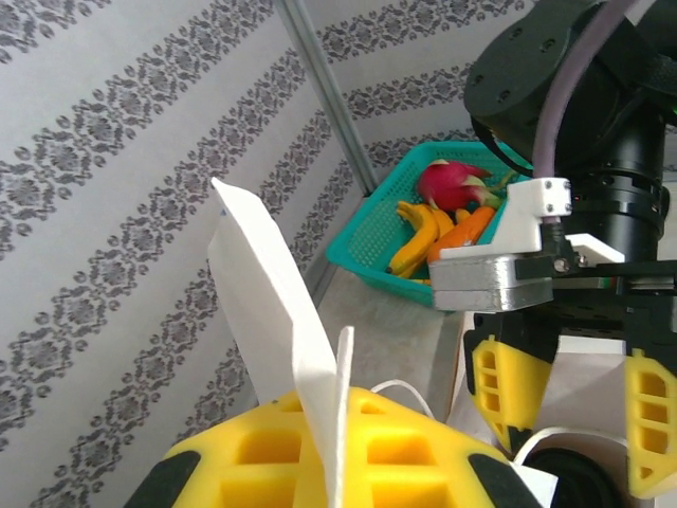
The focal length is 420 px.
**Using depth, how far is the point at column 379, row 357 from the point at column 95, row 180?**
48.4 centimeters

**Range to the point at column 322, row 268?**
89.8 centimeters

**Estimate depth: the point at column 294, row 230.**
83.2 centimeters

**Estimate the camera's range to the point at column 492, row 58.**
21.3 centimeters

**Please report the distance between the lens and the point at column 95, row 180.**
50.6 centimeters

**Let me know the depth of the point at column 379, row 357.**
68.5 centimeters

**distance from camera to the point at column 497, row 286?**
16.4 centimeters

